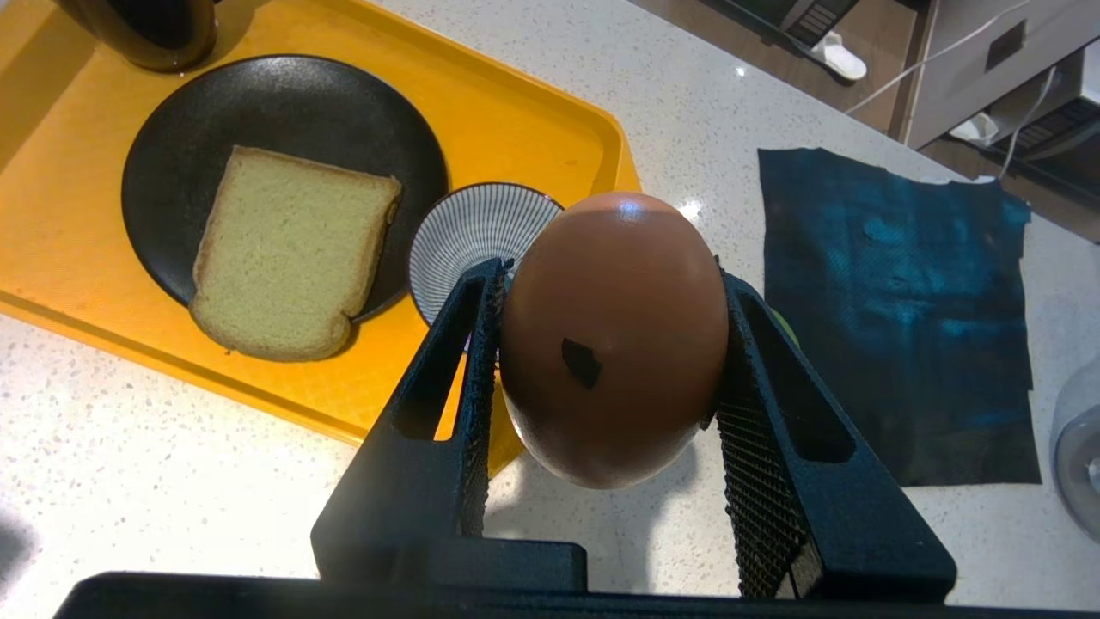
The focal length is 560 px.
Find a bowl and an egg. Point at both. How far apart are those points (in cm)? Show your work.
Bowl: pixel (468, 232), depth ~ 37.5 cm
Egg: pixel (614, 334), depth ~ 9.0 cm
Offset across the image ~ 8.7 cm
Depth offset = 37.5 - 9.0 = 28.5 cm
Straight-line distance = sqrt(offset across the image**2 + depth offset**2) = sqrt(8.7**2 + 28.5**2) = 29.8 cm
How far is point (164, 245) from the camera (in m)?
0.345
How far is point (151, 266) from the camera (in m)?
0.340
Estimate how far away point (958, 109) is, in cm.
139.5
